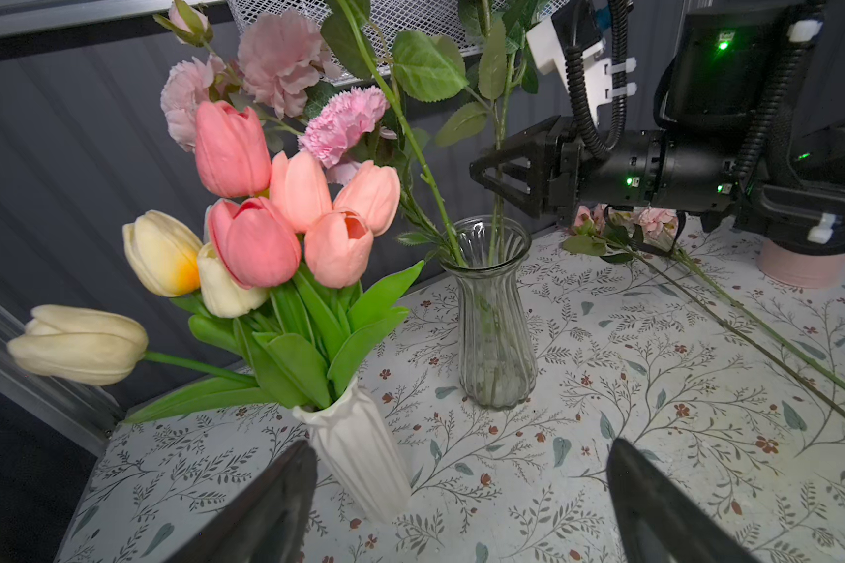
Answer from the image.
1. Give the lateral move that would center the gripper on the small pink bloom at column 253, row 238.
left: 9.8 centimeters
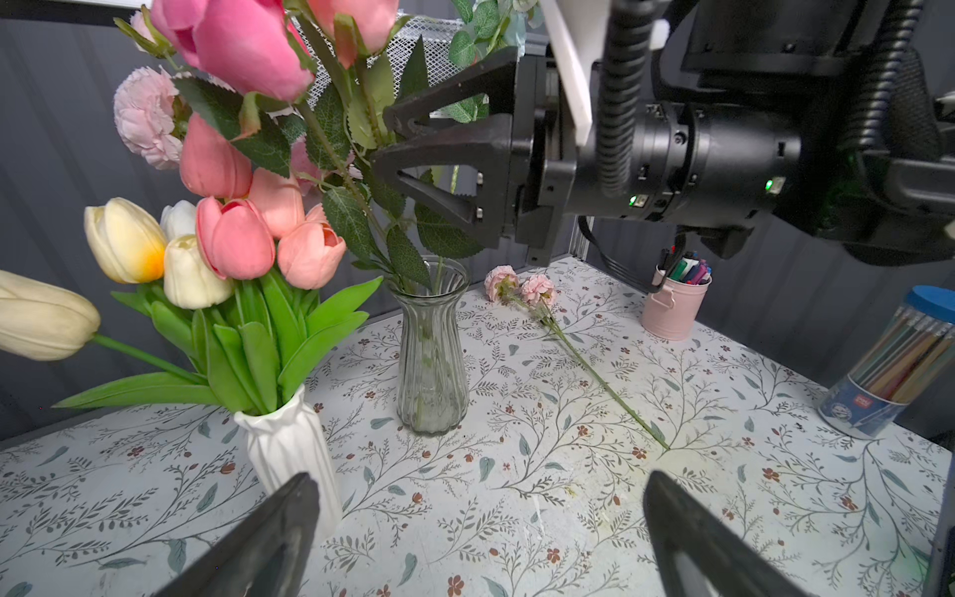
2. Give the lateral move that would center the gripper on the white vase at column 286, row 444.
left: 15.6 centimeters
